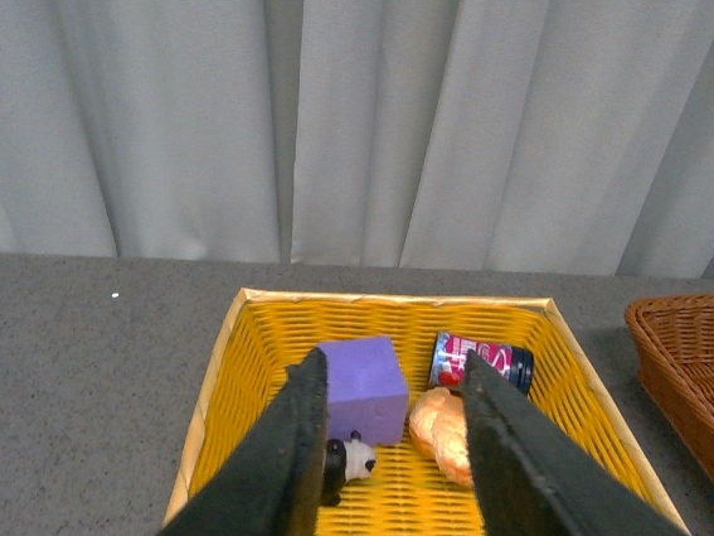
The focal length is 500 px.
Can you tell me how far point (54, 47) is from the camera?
0.43 m

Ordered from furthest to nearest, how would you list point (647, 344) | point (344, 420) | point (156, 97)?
point (156, 97)
point (647, 344)
point (344, 420)

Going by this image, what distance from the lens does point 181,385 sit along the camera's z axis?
42.1 centimetres

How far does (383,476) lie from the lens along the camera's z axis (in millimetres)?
362

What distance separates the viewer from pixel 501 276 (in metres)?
0.59

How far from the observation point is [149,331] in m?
0.47

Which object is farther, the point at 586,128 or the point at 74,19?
the point at 586,128

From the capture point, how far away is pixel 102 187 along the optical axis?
1.731ft

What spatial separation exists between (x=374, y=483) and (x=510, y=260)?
33.3cm

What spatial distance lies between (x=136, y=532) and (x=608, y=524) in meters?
0.34

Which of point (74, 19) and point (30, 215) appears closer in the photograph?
point (74, 19)

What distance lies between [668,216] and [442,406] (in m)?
0.41

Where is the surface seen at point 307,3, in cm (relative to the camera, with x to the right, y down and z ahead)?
(-3.9, -20.9, 39.5)

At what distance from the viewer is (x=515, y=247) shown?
1.915ft

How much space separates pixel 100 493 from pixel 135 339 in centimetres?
15.3

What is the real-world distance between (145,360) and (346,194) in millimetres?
249

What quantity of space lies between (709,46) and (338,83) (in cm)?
34.0

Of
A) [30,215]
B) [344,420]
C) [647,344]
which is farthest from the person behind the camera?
[30,215]

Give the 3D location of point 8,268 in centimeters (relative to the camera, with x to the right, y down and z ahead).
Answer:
(-37.9, 0.0, 53.0)

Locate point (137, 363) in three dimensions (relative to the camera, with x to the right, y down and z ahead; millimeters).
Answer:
(-194, 85, 437)

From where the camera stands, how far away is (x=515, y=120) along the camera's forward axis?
18.80 inches

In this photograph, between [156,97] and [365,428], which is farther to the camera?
[156,97]

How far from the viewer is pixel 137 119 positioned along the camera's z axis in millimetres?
481
